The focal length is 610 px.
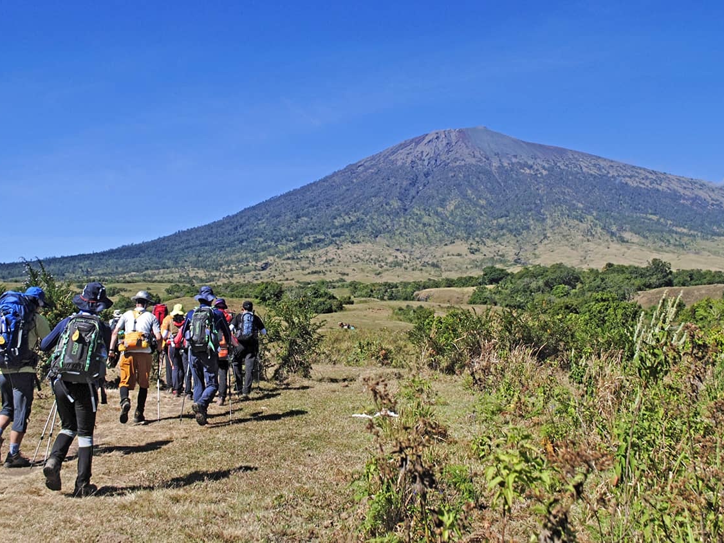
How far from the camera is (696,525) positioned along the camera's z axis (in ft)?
11.6

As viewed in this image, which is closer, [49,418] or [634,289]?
[49,418]

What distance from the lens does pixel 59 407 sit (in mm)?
5276

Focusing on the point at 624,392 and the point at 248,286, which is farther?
the point at 248,286

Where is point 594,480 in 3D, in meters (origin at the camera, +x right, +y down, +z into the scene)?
(1.89, 1.70, 4.99)

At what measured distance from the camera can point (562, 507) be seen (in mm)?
2873

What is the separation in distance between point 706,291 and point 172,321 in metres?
46.1

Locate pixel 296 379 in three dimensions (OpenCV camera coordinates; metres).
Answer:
(-1.37, 2.26, 12.68)

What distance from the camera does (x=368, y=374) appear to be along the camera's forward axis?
13207mm

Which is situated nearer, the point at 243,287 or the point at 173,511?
the point at 173,511

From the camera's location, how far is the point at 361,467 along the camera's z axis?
5.99 m

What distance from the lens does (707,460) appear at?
3.97 meters

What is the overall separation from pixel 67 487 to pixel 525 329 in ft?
32.5

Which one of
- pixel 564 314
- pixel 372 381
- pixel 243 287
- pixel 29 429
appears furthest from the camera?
pixel 243 287

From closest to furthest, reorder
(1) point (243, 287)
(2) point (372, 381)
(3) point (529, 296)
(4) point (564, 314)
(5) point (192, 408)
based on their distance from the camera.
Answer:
(2) point (372, 381), (5) point (192, 408), (4) point (564, 314), (3) point (529, 296), (1) point (243, 287)

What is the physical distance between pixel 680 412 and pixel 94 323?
4896 millimetres

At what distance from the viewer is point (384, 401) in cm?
397

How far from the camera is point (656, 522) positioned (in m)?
3.47

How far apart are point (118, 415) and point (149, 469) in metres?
3.10

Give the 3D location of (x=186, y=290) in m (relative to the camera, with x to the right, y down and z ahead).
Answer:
(-20.82, 2.27, 72.06)

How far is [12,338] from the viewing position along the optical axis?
5.82 metres

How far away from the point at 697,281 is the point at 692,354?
7157 centimetres

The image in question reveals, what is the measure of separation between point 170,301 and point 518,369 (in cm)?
4620
